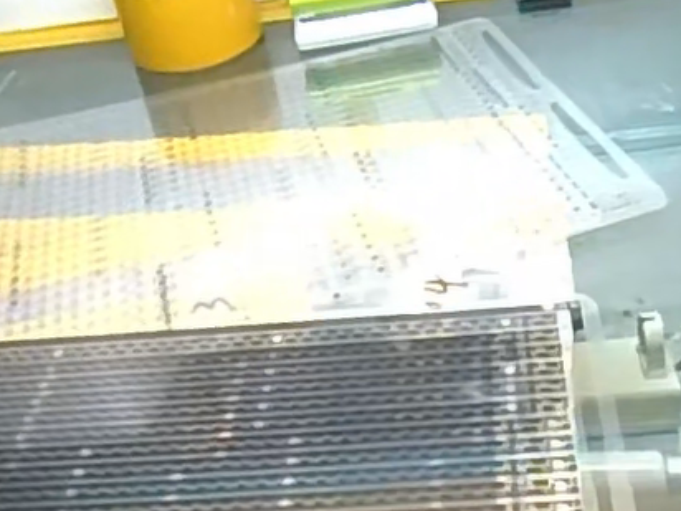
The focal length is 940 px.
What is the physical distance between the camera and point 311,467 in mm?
362

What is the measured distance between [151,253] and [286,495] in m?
0.175

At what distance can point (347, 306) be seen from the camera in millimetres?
430

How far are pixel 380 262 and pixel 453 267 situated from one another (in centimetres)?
3.5

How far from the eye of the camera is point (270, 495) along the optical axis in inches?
14.00

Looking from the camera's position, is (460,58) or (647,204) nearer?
(647,204)

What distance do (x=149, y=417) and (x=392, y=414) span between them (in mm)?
101

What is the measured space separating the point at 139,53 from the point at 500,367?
1.313 feet

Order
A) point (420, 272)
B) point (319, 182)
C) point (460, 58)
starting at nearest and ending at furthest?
point (420, 272)
point (319, 182)
point (460, 58)

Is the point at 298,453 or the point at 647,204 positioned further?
the point at 647,204

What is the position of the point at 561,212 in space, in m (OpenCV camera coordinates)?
(0.107, -0.021, 0.453)

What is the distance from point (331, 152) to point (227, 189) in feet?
0.203

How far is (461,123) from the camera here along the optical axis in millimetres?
539

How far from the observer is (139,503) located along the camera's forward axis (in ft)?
1.197

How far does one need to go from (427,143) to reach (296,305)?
14.4 centimetres

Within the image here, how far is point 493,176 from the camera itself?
1.601 ft

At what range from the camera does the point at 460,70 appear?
1.943 feet

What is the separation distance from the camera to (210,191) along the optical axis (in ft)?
1.719

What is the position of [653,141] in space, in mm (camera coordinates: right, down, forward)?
(266, -97, 781)

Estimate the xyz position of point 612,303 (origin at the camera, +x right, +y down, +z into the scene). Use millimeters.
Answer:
(188, 33, 642)

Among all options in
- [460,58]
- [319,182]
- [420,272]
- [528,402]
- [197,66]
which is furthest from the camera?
[197,66]

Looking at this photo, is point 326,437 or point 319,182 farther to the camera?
point 319,182

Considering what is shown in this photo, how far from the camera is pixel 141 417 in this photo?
398 millimetres
